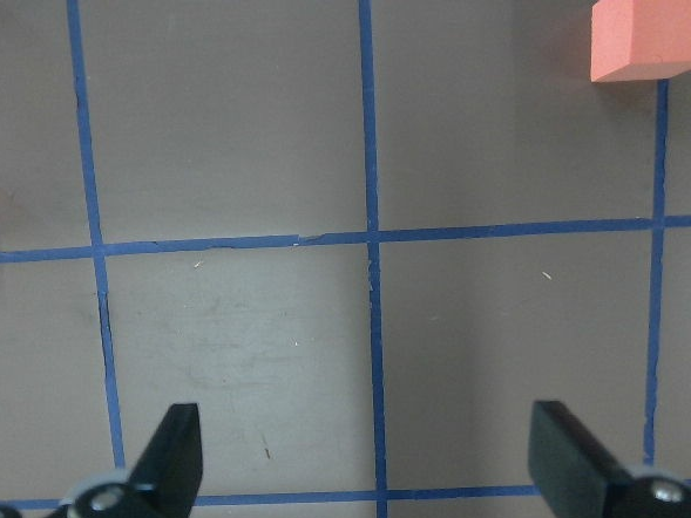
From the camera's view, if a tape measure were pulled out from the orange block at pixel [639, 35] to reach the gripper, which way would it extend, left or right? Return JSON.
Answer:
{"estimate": "left"}
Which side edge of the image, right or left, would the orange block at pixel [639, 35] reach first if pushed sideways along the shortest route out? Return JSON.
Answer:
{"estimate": "right"}
